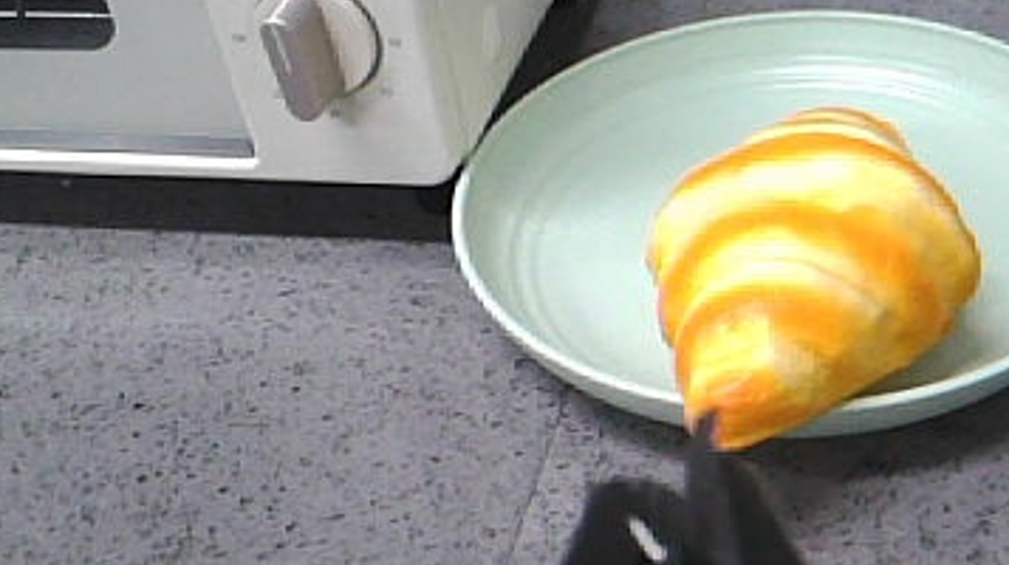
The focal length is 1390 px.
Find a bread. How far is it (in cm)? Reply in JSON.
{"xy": [815, 261], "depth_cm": 31.6}
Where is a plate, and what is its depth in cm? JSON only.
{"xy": [563, 185], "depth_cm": 43.5}
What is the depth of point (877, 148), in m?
0.337
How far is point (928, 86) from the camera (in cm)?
45.5
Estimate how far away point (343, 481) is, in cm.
35.5
